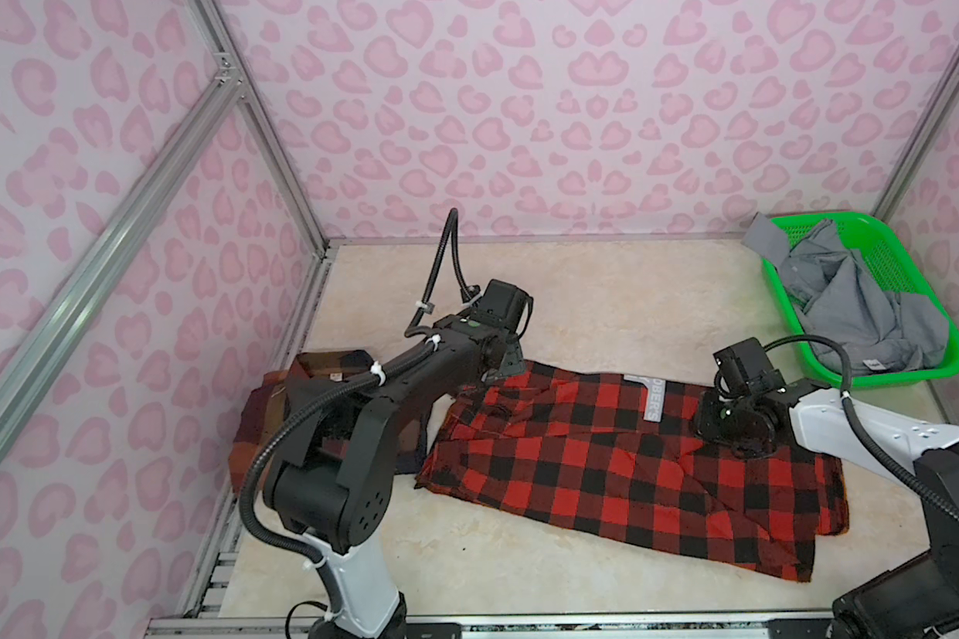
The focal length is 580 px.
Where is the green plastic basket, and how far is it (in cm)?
(862, 233), 113.4 cm
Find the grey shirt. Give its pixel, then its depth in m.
(855, 325), 1.038 m
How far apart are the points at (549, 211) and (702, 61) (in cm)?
42.1
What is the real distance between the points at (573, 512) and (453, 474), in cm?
19.1
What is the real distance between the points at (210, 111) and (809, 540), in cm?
107.9
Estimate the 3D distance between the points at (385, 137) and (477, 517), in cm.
68.8
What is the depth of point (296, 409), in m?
0.504
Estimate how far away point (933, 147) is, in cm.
106.1
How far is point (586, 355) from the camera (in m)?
1.043
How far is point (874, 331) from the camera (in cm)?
103.2
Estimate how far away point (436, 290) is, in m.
0.773
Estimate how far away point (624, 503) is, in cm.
86.3
